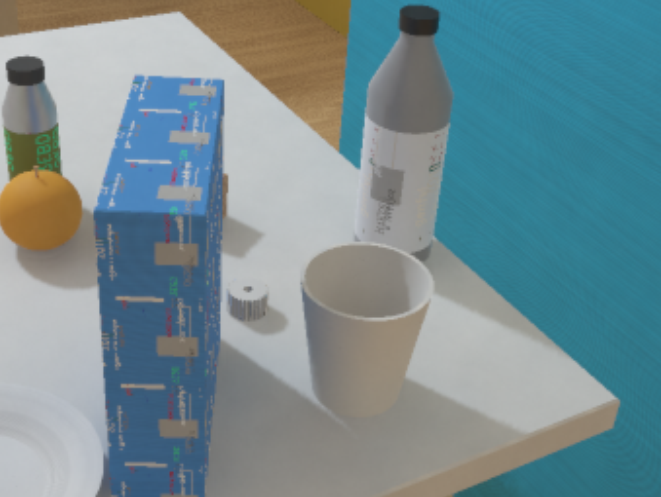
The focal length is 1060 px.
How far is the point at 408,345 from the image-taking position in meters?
0.70

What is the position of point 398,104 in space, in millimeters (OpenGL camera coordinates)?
(51, 109, -799)

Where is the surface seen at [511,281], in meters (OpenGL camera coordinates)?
(0.218, -0.040, -1.281)

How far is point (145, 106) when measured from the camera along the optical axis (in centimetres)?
63.3

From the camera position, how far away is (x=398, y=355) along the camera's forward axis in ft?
2.29

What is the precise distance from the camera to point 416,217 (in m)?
0.85

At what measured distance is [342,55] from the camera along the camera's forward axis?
279.2 centimetres

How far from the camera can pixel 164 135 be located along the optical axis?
0.60 metres

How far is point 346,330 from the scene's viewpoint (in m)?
0.68

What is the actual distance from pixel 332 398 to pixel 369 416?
2.9cm

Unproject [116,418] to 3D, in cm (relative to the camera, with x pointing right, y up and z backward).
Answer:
(-12.4, -9.8, -61.3)

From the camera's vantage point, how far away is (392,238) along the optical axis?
863mm

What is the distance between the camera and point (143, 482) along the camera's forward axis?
643 millimetres
